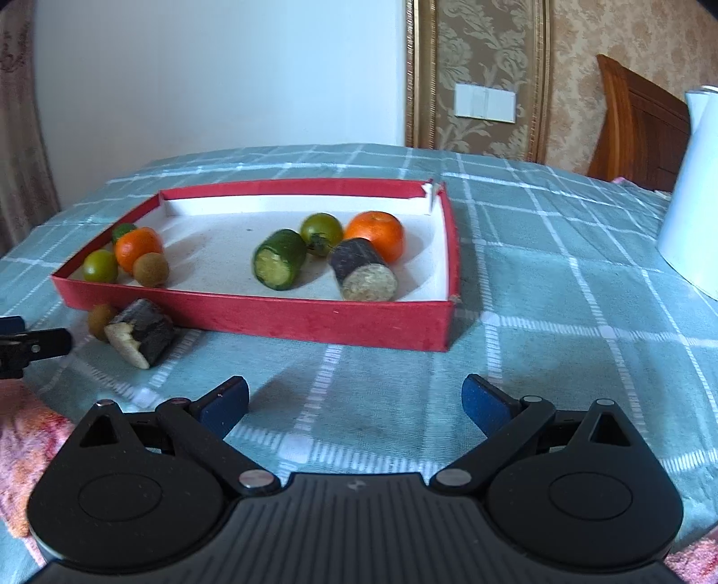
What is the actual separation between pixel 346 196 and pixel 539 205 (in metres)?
0.243

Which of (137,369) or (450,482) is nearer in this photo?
(450,482)

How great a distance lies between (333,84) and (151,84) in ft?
1.784

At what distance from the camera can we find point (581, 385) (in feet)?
0.503

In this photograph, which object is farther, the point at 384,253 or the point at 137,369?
the point at 384,253

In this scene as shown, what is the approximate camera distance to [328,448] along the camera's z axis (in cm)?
13.6

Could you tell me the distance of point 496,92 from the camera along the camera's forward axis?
70.1 centimetres

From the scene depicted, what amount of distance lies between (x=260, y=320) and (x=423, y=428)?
103 millimetres

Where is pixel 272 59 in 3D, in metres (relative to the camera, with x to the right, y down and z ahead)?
(-0.221, -0.635, 0.703)

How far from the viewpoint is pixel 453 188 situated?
15.61 inches

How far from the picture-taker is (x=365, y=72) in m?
0.743

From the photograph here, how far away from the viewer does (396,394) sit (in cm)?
15.9

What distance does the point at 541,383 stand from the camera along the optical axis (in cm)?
15.8

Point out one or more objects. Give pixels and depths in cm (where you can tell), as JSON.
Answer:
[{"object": "bark-covered sugarcane stub", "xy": [142, 333], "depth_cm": 15.9}, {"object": "white kettle", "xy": [693, 193]}, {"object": "red tray", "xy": [314, 317], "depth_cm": 17.1}, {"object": "cut cucumber", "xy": [279, 258], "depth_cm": 21.5}]

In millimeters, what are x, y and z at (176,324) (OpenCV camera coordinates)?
(-116, 16, 195)

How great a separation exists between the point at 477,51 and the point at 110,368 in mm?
941

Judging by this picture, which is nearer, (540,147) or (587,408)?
(587,408)

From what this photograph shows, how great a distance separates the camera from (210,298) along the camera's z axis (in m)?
0.172
